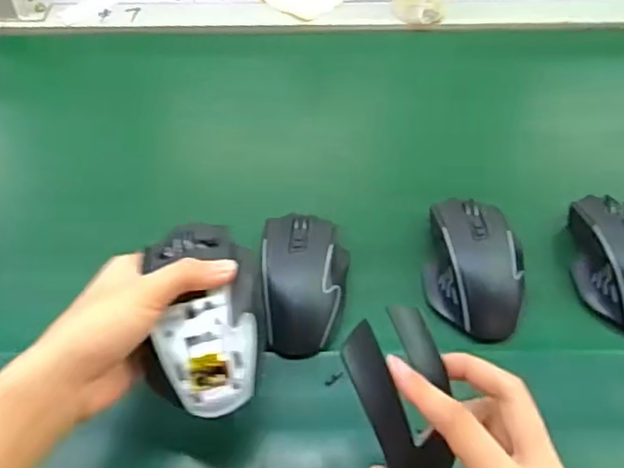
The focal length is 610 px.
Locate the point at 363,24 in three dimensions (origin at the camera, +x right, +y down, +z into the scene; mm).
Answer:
(61, -253, 708)

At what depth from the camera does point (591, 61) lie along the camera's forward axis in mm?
651

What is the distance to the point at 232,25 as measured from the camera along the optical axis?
0.703 metres

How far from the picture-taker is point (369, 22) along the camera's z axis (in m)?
0.709

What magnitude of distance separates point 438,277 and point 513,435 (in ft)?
0.594

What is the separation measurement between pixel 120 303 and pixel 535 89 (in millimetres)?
561

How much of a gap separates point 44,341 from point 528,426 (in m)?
0.245

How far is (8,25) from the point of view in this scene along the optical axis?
2.219ft

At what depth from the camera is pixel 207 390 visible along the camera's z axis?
1.191 feet

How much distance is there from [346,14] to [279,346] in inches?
17.36

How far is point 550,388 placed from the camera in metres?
0.524

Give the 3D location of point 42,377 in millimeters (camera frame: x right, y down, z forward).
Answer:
(-137, 71, 312)

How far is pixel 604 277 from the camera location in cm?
48.6

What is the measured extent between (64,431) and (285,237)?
204 millimetres

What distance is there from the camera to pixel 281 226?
0.483m

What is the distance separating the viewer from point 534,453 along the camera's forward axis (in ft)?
1.007

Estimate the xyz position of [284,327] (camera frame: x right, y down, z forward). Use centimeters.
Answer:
(-2.1, 6.4, 44.9)

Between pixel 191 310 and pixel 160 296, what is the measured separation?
0.97 inches
